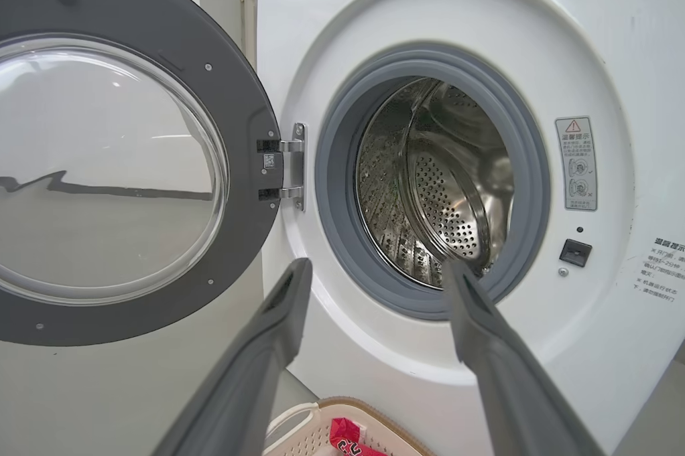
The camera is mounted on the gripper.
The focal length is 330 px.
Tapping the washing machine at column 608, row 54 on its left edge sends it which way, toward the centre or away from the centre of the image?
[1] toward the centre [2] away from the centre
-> [2]
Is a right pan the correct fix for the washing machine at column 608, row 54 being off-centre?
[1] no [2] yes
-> [2]
